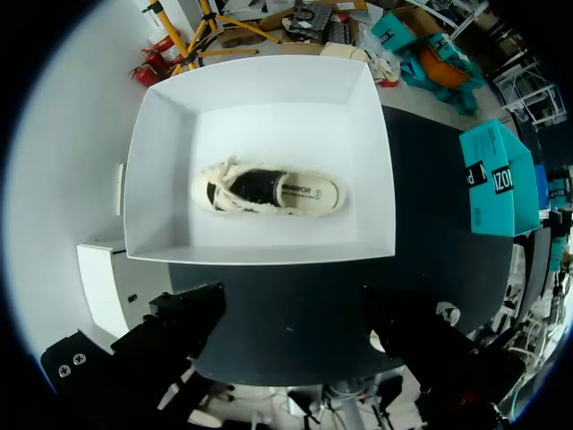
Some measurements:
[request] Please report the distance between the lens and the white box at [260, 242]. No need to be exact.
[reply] 34 centimetres
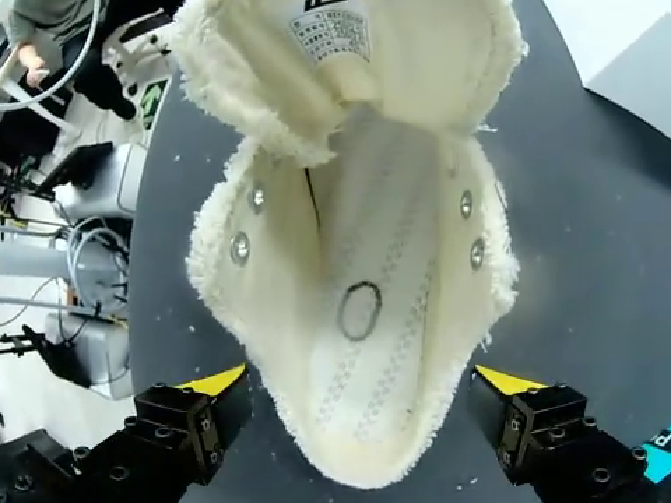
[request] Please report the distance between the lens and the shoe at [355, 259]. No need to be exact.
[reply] 17 centimetres
